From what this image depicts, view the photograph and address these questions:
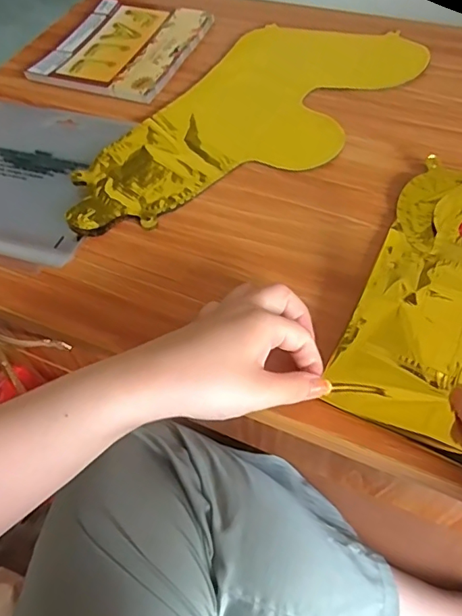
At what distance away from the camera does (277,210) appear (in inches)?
18.01

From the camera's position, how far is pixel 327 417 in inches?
13.29

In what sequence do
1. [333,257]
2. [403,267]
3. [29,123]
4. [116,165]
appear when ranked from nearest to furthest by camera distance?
[403,267] < [333,257] < [116,165] < [29,123]

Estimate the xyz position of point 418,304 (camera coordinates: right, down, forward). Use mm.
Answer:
(131, -3, 348)

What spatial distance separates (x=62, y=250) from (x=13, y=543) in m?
0.400

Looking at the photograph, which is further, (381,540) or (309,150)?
(381,540)

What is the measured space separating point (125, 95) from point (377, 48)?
0.957ft

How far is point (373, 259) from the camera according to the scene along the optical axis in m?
0.413

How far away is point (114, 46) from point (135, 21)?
6.1 cm

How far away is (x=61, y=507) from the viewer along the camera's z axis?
47.1 cm

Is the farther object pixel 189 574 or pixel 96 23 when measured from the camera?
pixel 96 23

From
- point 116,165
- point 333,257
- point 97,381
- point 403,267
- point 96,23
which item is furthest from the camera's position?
point 96,23

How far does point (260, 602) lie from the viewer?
0.448 metres

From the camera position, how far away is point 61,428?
286 mm

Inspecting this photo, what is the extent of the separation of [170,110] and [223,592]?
18.89 inches

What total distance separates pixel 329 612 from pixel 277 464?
15.4 cm

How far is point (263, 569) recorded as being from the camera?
1.492 ft

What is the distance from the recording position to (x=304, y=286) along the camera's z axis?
40.5 centimetres

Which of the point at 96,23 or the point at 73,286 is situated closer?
the point at 73,286

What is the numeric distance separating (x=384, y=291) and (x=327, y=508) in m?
0.305

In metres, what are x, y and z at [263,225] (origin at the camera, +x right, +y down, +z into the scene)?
(0.030, -0.074, 0.451)

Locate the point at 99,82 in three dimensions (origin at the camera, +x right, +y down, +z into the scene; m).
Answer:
(-0.150, -0.258, 0.571)

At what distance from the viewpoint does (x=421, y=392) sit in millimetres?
327
